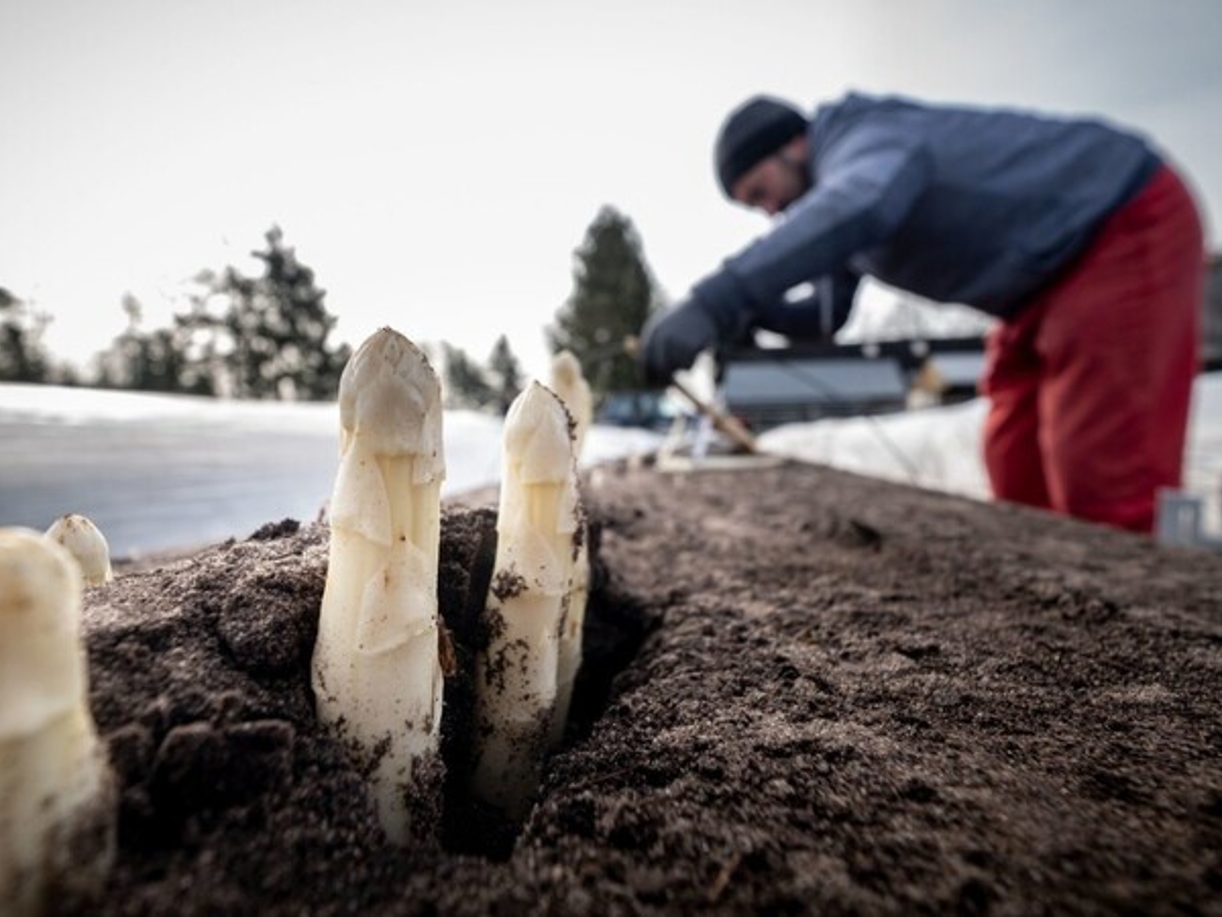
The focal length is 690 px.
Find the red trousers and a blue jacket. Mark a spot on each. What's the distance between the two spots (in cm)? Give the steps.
Red trousers: pixel (1104, 369), depth: about 130.8 cm
Blue jacket: pixel (927, 212), depth: about 138.5 cm
Difference across the image: about 43.9 cm
Depth difference = 138.5 - 130.8 = 7.7 cm
Total distance = sqrt(difference across the image^2 + depth difference^2) = sqrt(43.9^2 + 7.7^2) = 44.6 cm
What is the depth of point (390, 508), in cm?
47.8
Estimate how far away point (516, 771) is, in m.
0.554
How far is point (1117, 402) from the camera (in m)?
1.303
